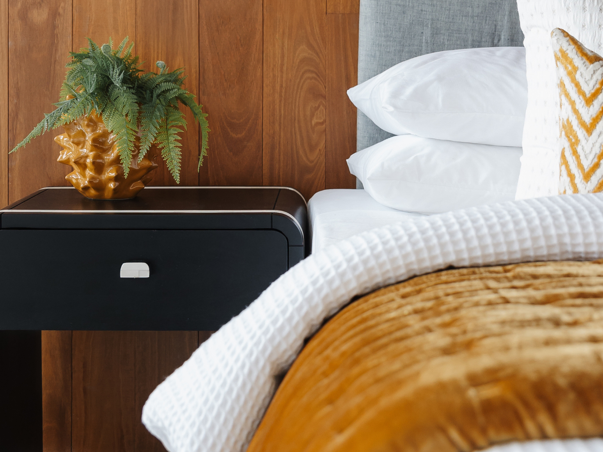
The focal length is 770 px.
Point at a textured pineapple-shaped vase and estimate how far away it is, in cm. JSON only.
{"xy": [100, 161], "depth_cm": 131.7}
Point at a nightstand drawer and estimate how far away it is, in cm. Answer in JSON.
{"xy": [117, 301], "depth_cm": 120.2}
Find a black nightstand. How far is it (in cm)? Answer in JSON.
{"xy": [111, 280], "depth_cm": 120.2}
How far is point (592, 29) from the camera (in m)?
1.104
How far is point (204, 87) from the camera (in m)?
1.560
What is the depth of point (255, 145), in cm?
158.0
